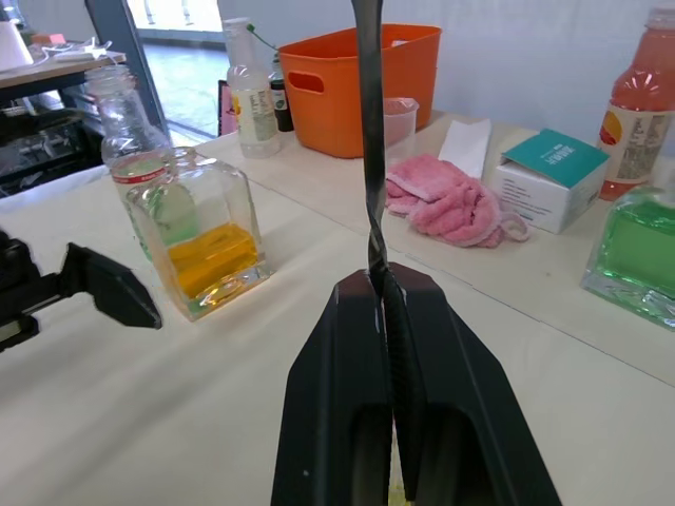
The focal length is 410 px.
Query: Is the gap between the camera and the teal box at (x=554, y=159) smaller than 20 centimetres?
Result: No.
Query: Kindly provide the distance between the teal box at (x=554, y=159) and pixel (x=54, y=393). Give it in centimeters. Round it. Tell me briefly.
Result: Close to 51 centimetres.
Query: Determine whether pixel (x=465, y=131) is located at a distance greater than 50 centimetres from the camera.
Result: Yes.
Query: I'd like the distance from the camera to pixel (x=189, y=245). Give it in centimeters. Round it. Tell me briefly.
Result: About 35 centimetres from the camera.
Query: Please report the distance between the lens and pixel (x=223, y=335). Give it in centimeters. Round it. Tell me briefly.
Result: Estimated at 36 centimetres.
